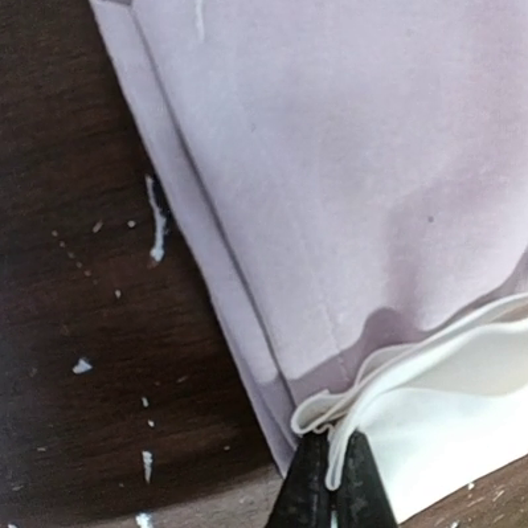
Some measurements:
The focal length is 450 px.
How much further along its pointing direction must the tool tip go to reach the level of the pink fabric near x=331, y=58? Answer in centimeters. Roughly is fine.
2
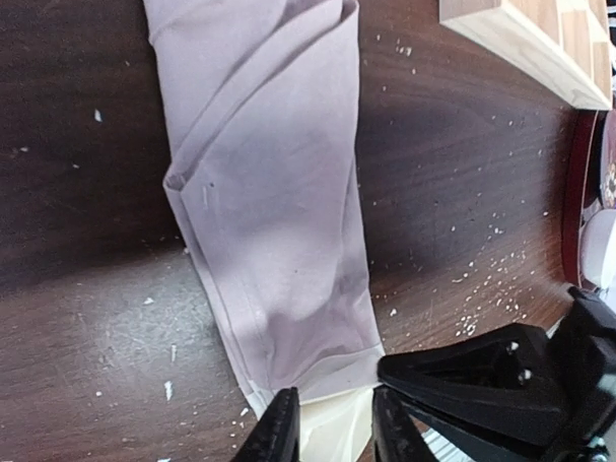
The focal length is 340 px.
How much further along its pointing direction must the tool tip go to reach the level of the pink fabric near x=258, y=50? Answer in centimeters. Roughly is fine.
8
